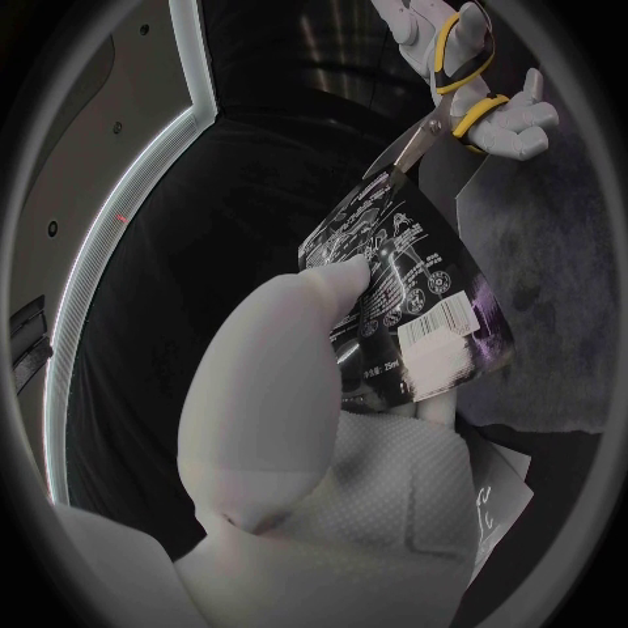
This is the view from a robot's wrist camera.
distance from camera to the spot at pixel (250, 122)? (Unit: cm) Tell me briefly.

The spot at pixel (250, 122) is at a depth of 102.4 centimeters.

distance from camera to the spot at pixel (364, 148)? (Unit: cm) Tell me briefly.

The spot at pixel (364, 148) is at a depth of 89.5 centimeters.

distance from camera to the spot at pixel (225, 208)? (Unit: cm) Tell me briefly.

The spot at pixel (225, 208) is at a depth of 79.9 centimeters.

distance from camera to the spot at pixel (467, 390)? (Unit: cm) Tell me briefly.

The spot at pixel (467, 390) is at a depth of 15.0 centimeters.

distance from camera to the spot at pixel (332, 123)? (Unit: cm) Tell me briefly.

The spot at pixel (332, 123) is at a depth of 93.8 centimeters.

